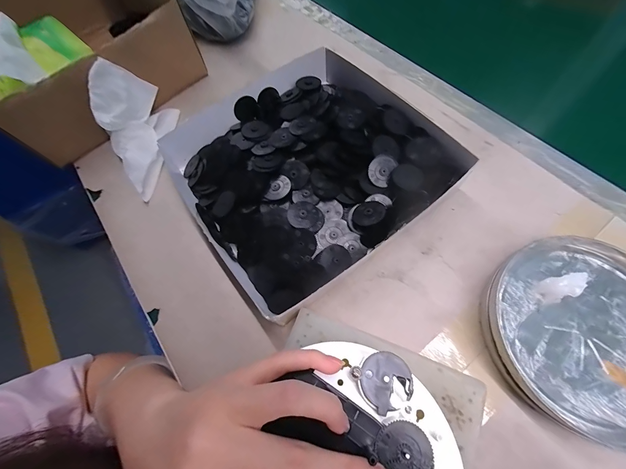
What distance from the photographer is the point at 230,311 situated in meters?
0.221

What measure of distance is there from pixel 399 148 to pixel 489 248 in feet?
0.371

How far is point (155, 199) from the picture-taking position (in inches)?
11.01

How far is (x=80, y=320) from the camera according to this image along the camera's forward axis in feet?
5.143

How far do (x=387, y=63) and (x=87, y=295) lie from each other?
1.826m

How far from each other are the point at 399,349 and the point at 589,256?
0.554 ft

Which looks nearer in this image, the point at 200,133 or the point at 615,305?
the point at 615,305

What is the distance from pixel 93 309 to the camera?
1.519 m

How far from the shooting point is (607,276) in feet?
0.662

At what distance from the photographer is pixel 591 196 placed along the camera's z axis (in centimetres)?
23.6

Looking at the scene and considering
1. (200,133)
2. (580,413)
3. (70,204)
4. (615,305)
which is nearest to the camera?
(580,413)

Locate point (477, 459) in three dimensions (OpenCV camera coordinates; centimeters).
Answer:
(10.5, 14.3, 17.3)

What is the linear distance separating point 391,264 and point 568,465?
162 mm

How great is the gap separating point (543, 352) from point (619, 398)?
0.047 m

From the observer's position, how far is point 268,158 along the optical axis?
0.254 m

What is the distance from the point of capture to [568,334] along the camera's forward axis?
187 millimetres

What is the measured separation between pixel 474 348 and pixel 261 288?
16.5 centimetres

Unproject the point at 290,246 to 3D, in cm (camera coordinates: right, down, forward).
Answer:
(-1.9, 1.0, 22.5)

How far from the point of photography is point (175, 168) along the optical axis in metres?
0.281

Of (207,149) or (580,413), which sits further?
(207,149)

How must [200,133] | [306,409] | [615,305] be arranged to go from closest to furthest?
[306,409], [615,305], [200,133]

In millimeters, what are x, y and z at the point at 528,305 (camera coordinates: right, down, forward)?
(155, 51, 195)

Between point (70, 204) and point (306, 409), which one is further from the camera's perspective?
point (70, 204)
